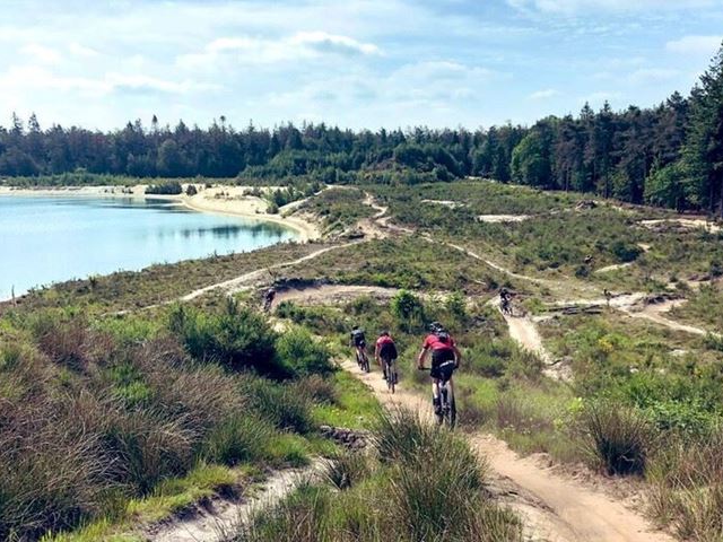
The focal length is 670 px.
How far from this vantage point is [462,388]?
15.1 metres

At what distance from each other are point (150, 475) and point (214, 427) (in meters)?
1.49

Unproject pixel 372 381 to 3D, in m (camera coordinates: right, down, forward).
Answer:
(0.28, 2.87, 17.37)

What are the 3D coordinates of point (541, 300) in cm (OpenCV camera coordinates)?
(853, 142, 3152)

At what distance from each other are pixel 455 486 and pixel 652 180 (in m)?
70.1

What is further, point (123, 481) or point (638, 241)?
point (638, 241)

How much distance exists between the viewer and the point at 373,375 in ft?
59.3

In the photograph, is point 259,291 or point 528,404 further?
point 259,291

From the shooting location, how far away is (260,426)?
31.7ft

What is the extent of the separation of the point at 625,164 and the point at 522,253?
38.1 meters

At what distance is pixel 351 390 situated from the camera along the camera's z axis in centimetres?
1575

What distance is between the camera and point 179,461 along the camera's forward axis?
8.31 m

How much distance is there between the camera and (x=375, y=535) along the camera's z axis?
585cm

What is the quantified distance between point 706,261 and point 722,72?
26.0 metres

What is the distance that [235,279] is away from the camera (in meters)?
38.7

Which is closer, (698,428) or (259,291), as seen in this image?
(698,428)

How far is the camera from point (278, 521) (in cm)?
590

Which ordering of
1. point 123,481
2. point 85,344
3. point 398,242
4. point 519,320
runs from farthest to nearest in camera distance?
1. point 398,242
2. point 519,320
3. point 85,344
4. point 123,481

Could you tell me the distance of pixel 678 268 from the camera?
125 feet

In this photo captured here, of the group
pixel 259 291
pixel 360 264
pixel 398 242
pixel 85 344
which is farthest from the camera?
pixel 398 242

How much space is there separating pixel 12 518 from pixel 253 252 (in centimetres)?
4587

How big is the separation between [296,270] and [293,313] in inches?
486

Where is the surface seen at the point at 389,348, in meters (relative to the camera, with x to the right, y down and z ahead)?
(0.65, 1.83, 15.78)
